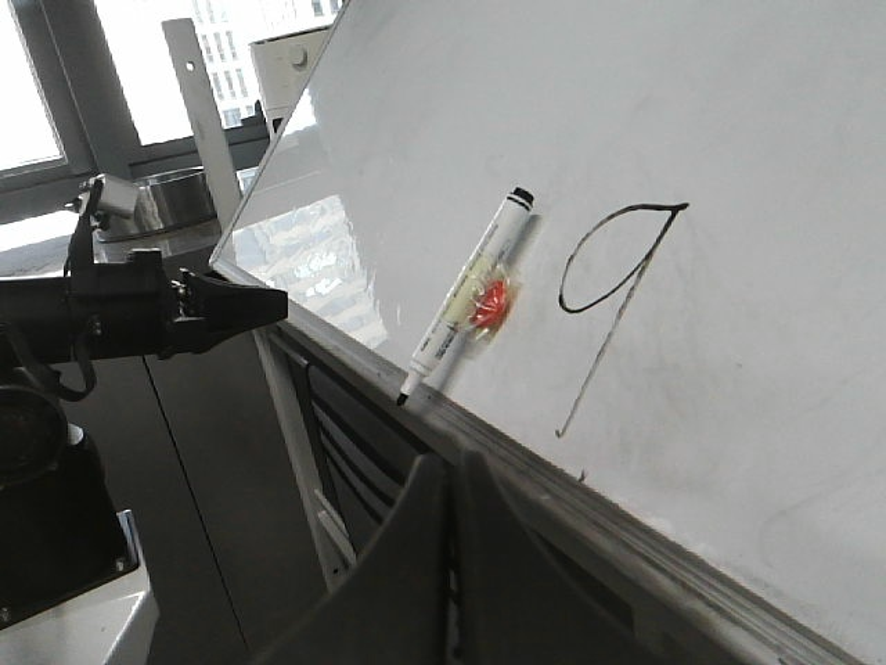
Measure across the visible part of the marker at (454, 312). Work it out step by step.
True size ≈ 14.5 cm
Endpoints: (399, 405), (527, 193)
Size in pixels = √((527 − 399)² + (405 − 193)²) = 248 px
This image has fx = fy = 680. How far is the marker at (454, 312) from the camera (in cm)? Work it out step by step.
Depth = focal length × true size / size in pixels = 680 × 14.5 / 248 = 39.8 cm
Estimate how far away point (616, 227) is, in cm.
34.1
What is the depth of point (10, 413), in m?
0.390
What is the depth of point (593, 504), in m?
0.275
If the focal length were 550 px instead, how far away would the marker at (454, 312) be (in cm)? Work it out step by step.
Depth = focal length × true size / size in pixels = 550 × 14.5 / 248 = 32.2 cm
